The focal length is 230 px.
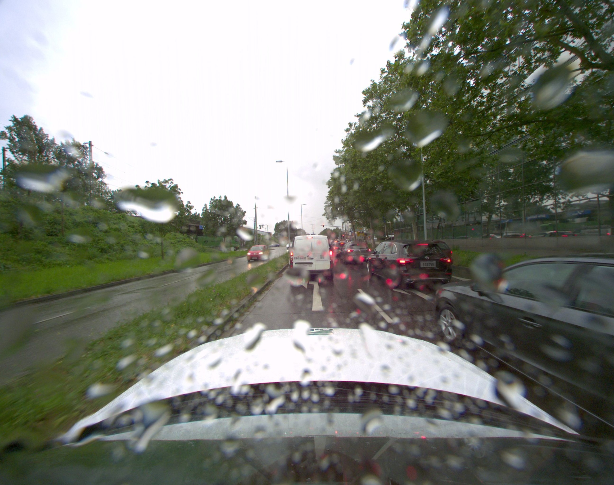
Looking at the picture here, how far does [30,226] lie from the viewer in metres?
18.4

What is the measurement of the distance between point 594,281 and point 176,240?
38171mm

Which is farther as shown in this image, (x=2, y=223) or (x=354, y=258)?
(x=2, y=223)

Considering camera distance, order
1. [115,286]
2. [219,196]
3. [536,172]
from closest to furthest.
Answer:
[115,286], [536,172], [219,196]

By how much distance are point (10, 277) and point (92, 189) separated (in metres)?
10.6

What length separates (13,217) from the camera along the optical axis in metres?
15.9

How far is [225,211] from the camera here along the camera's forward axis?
34881 mm

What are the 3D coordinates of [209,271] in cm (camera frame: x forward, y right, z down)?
(1452, -646, 188)

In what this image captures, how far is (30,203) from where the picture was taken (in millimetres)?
15656

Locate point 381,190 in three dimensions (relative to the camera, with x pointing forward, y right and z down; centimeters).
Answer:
(2392, 733, -518)

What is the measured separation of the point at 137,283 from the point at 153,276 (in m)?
0.89

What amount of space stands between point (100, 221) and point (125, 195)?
62.3 m

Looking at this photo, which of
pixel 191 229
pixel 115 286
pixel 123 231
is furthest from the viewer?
pixel 191 229

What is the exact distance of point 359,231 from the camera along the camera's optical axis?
46.7 m

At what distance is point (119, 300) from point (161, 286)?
2.36 m

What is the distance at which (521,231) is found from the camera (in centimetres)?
2041

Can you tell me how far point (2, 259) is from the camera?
12.6 m

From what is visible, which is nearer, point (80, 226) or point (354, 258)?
point (354, 258)

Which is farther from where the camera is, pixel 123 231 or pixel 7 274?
pixel 123 231

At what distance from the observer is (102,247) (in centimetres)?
1911

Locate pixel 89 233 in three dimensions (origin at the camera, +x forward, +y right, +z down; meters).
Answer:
(20.47, -19.72, -0.69)

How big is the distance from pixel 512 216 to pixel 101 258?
3545 cm

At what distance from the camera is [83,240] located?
19714 mm
